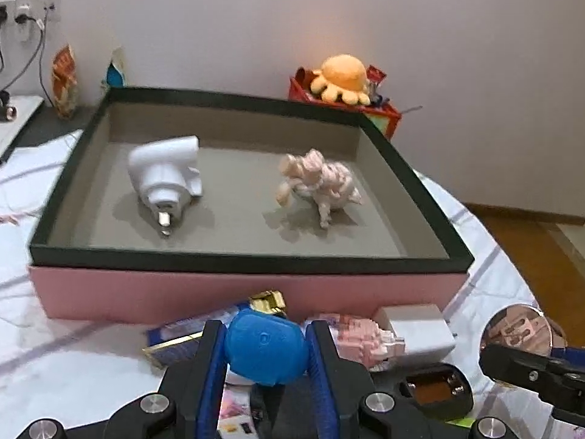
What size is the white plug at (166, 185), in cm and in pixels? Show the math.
Real size: about 6.6 cm
Edge pixels: (161, 140), (172, 227)
Size in pixels = sqrt((172 - 161)^2 + (227 - 140)^2) = 88 px
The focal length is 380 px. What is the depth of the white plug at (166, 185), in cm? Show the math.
Depth = focal length * real size / size in pixels = 380 * 6.6 / 88 = 28.5 cm
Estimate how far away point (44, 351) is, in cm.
18.3
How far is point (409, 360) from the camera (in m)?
0.21
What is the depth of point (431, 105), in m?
1.34
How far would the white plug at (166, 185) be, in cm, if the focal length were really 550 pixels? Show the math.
Depth = focal length * real size / size in pixels = 550 * 6.6 / 88 = 41.2 cm
